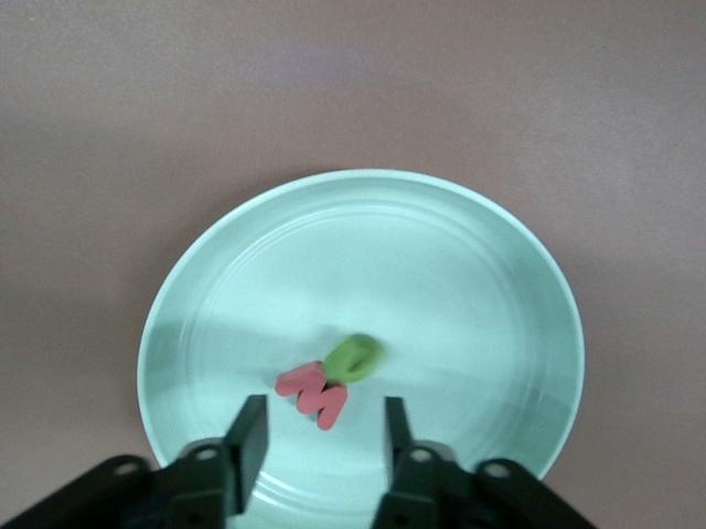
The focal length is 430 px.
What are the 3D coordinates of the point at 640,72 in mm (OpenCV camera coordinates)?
(126, -86, 188)

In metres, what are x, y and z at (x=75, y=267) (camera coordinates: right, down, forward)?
(-0.127, 0.000, 0.192)

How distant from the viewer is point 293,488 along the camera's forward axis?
0.731 feet

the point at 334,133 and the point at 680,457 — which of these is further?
the point at 680,457

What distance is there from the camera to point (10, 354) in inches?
7.87

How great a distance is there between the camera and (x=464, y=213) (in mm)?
179

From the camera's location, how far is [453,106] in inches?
7.31

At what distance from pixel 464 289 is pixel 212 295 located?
115mm

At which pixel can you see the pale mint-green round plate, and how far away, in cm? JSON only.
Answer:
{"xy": [474, 277], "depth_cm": 19.8}

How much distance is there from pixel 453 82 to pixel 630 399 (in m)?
0.193

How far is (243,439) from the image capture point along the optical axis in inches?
4.99

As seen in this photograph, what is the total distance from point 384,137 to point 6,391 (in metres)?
0.217

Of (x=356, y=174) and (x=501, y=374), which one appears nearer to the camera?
(x=356, y=174)

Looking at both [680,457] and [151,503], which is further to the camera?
[680,457]

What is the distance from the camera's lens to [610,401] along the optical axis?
23.0cm

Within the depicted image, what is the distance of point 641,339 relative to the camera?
22.2cm

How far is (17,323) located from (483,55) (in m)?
0.243

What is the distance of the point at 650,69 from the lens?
0.188 m
